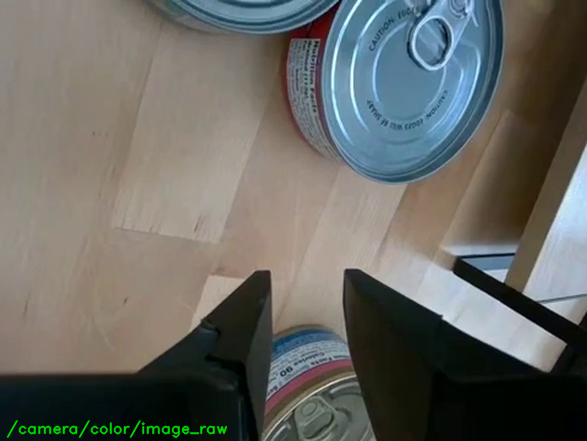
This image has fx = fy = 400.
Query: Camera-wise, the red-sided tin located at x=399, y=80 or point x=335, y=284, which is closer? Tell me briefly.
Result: The red-sided tin located at x=399, y=80 is the nearer one.
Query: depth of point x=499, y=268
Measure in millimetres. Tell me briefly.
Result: Roughly 276 millimeters from the viewpoint.
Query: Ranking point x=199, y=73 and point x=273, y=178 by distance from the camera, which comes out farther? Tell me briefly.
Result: That's point x=273, y=178.
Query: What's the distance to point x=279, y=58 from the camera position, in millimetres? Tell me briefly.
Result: About 158 millimeters.
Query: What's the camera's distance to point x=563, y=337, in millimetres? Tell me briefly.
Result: Roughly 206 millimeters.
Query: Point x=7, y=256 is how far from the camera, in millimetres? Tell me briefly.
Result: Point x=7, y=256 sits about 137 millimeters away.
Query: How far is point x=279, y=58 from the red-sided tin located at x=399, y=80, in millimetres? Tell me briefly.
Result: About 47 millimeters, straight-line.
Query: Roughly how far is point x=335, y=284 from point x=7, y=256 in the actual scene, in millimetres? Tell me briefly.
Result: Looks like 151 millimeters.
